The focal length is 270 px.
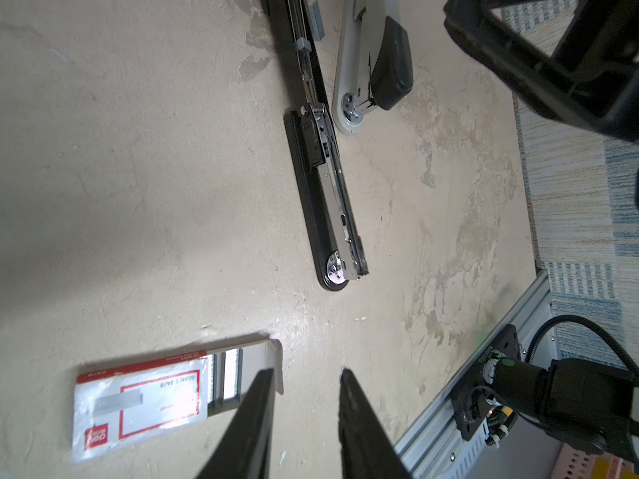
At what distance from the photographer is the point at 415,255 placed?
0.331 m

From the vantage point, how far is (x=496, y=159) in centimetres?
46.8

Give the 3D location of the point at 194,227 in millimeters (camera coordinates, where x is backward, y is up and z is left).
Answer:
(-181, 8, 87)

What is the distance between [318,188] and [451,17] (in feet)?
0.433

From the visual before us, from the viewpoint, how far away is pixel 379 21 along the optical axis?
0.225 metres

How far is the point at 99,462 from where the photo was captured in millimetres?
150

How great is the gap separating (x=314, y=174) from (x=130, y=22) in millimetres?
153

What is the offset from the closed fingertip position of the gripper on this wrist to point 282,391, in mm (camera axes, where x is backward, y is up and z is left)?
(-108, -58, 22)

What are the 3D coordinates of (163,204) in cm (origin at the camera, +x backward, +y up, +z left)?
(-17.0, 2.2, 10.3)

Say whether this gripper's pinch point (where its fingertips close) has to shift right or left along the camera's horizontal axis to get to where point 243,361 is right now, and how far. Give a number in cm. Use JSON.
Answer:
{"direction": "left", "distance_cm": 4.9}

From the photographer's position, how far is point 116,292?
155mm

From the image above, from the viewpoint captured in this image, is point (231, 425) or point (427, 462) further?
point (427, 462)

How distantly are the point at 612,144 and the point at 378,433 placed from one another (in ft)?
2.178

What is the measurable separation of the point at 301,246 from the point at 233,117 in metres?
0.111

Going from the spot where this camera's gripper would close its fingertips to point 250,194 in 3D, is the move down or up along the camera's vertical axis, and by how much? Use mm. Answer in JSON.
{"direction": "up", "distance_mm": 81}

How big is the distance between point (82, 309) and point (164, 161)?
9.5 centimetres

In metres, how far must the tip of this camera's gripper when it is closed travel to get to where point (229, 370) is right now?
0.114

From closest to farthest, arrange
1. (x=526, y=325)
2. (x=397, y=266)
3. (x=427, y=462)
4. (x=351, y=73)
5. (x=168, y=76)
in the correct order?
(x=168, y=76)
(x=351, y=73)
(x=397, y=266)
(x=427, y=462)
(x=526, y=325)

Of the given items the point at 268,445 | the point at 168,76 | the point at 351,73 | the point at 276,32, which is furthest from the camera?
the point at 351,73

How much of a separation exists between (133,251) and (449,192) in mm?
373

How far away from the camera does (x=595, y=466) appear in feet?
1.836

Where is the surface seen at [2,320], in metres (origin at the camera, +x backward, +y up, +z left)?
(-0.127, -0.039, 0.160)

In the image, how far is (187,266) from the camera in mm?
178

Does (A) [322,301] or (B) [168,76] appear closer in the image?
(B) [168,76]

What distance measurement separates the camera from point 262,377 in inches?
3.45

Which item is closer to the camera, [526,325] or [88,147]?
[88,147]

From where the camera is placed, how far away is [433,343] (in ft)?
1.150
